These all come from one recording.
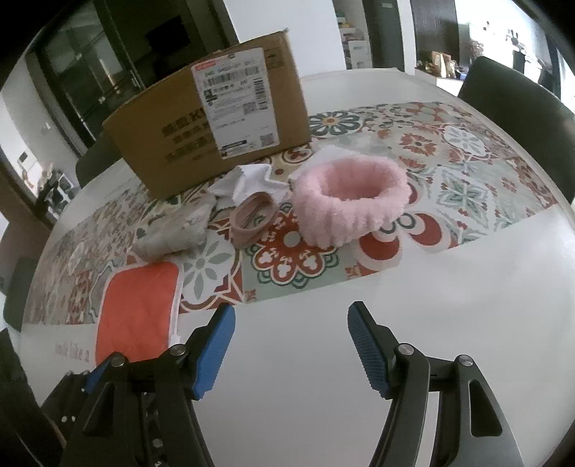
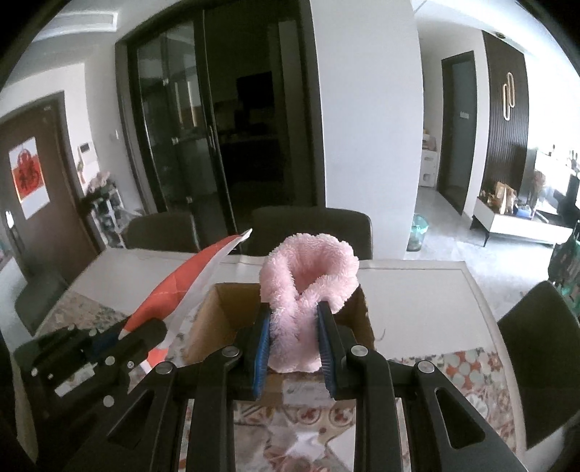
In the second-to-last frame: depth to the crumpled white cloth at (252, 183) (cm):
22.0
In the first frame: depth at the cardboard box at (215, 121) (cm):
21.0
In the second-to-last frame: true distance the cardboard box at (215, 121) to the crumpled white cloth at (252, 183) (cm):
8.8
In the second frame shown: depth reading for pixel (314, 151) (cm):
121.3
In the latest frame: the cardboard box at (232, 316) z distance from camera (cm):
38.0
